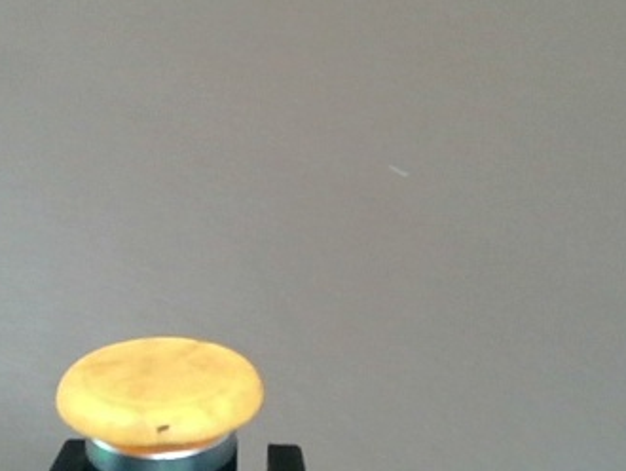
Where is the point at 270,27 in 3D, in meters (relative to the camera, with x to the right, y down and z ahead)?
(-0.023, -0.109, 0.385)

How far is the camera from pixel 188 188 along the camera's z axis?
34.1 cm

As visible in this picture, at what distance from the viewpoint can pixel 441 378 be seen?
0.30 metres

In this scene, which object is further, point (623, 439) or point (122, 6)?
point (122, 6)

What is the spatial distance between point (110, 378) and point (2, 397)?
193 mm

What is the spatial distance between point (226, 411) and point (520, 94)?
0.897ft

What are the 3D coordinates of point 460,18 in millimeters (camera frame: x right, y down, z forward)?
(73, -110, 381)

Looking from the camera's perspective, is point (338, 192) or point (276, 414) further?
point (338, 192)

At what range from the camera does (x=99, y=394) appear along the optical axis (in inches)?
5.04

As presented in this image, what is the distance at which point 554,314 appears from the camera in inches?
12.08

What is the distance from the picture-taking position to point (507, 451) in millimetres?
283

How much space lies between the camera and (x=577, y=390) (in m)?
0.29

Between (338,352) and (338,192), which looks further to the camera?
(338,192)

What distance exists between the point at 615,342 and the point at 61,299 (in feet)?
0.75

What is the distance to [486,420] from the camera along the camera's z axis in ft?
0.94

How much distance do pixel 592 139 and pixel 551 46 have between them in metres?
0.06

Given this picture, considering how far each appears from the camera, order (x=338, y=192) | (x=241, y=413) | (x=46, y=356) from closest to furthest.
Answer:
1. (x=241, y=413)
2. (x=46, y=356)
3. (x=338, y=192)

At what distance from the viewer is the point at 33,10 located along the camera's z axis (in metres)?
0.40

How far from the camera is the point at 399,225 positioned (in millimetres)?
328

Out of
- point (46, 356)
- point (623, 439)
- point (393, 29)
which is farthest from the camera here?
point (393, 29)

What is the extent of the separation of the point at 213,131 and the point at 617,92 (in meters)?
0.19

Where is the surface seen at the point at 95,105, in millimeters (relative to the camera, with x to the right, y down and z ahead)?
(-112, -67, 367)

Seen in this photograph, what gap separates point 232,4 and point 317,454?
0.24 metres
